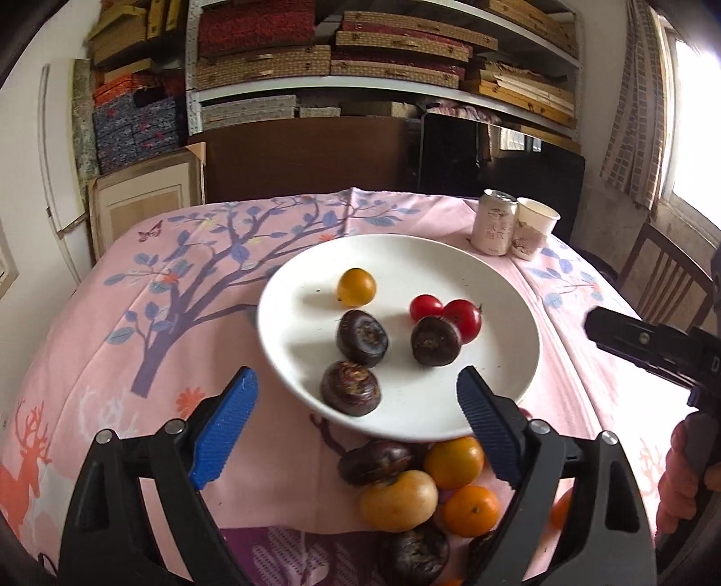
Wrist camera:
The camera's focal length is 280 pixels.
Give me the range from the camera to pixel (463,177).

Around 100.1 centimeters.

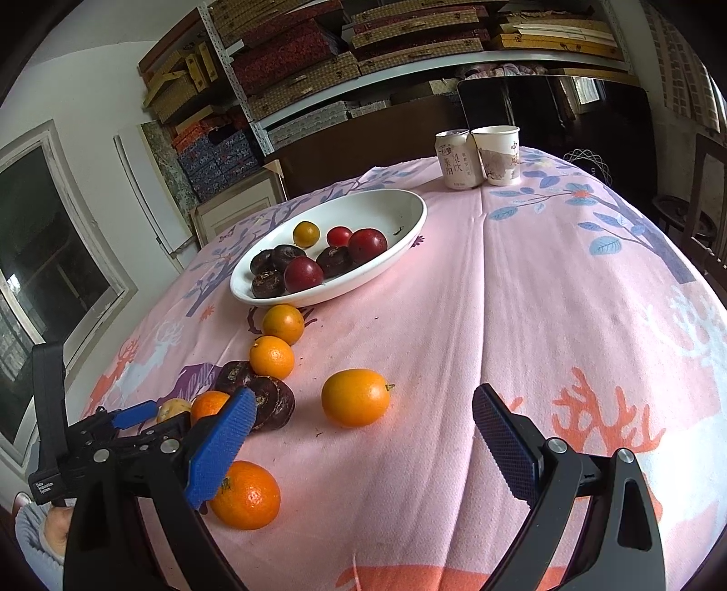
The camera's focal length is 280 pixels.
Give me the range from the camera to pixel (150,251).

Around 113.5 centimeters.

